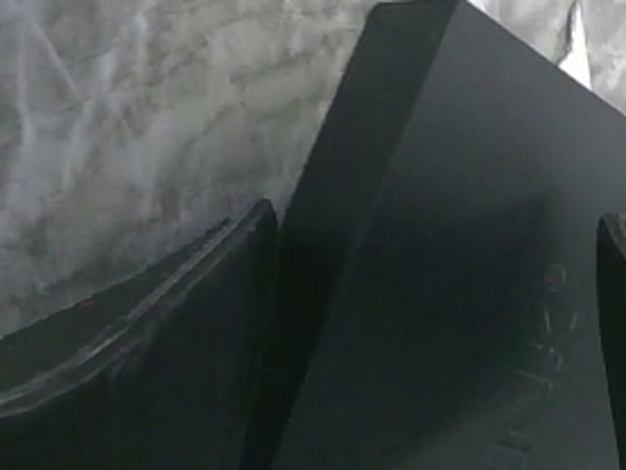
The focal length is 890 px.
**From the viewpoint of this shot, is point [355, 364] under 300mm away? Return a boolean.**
true

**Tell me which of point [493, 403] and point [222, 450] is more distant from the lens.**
point [493, 403]

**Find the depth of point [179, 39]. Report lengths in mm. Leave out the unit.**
149

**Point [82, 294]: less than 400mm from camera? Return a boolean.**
true

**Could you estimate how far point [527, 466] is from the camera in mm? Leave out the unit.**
170

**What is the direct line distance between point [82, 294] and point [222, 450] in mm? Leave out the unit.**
37

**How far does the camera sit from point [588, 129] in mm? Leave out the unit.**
165

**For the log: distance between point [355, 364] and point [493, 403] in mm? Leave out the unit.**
33

